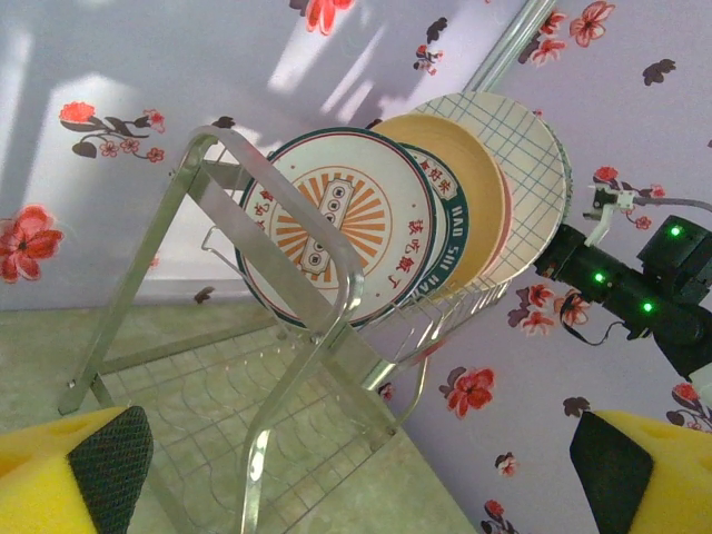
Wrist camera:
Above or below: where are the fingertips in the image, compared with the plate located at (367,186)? Below
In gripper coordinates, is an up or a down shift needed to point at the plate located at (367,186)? Down
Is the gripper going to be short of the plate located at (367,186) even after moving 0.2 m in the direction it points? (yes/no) Yes
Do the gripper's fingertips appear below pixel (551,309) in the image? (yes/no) Yes
